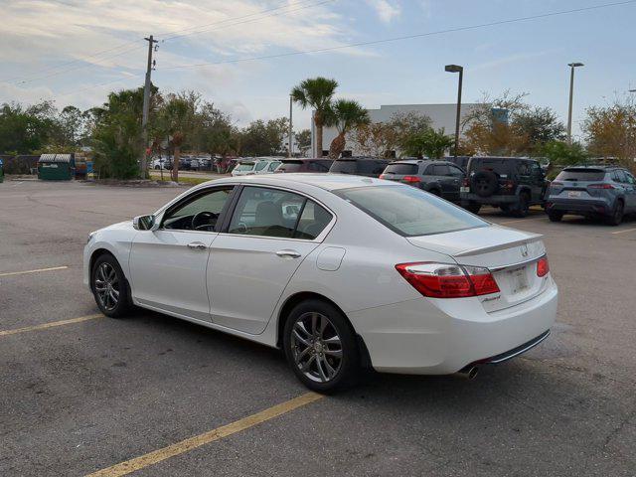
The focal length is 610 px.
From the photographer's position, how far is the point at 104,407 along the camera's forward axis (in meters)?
4.00

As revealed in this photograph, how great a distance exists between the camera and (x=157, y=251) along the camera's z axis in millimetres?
5457

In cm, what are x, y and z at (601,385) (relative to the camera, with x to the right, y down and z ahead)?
(209, 108, 448)

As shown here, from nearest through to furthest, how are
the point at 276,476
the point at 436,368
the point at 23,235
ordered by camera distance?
the point at 276,476 → the point at 436,368 → the point at 23,235

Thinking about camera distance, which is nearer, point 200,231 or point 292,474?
point 292,474

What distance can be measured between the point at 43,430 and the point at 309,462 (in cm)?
165

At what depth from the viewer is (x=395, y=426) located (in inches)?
148

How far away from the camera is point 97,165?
35.9 m

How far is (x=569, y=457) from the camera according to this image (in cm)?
341

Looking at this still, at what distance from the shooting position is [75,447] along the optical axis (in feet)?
11.4

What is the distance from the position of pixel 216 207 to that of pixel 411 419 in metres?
2.58

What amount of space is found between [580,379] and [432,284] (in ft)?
5.71

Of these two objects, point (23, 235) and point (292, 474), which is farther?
point (23, 235)

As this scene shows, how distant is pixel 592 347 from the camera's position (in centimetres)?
538

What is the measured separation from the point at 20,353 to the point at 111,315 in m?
1.13

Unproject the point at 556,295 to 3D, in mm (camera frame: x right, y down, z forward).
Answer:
(1797, 431, 4598)

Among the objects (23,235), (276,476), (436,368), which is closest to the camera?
(276,476)

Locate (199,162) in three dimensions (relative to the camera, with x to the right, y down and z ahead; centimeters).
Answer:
(-1247, -798, 6394)

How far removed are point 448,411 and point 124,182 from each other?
108ft

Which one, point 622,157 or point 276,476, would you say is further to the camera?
point 622,157

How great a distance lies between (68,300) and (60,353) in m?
1.88

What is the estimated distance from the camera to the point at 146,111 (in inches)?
1444

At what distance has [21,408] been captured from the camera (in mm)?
3979
